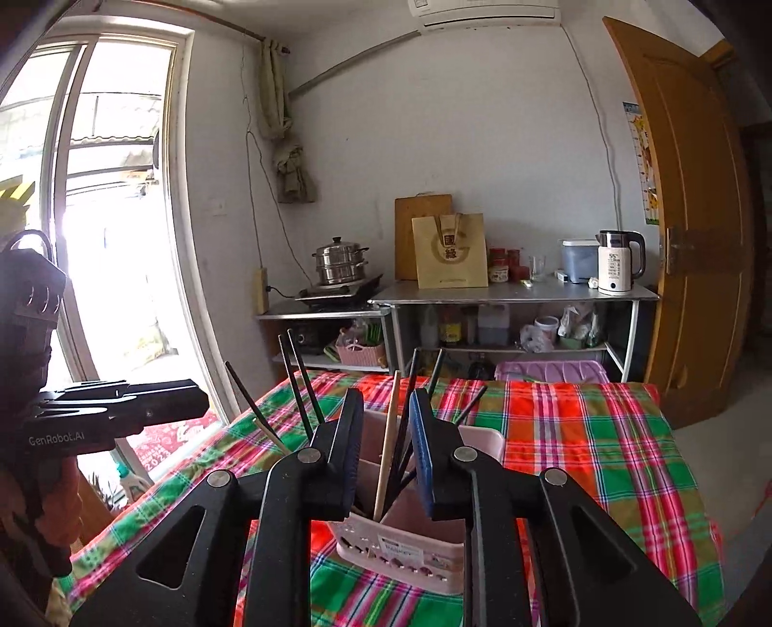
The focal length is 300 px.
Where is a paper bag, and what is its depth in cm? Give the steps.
Position in the image: (451, 257)
Edges: (415, 255), (486, 248)
Span in pixels = √((486 - 415)² + (255 - 248)²) = 71 px
Physical span ≈ 30.8 cm
Depth = focal length · physical span / span in pixels = 300 · 30.8 / 71 = 130.1 cm
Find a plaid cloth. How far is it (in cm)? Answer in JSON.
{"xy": [609, 436], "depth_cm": 31.7}
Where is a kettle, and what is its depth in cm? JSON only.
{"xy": [615, 255], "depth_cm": 80.9}
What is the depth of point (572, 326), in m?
1.213
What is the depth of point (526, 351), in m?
1.311
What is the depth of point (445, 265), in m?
1.251
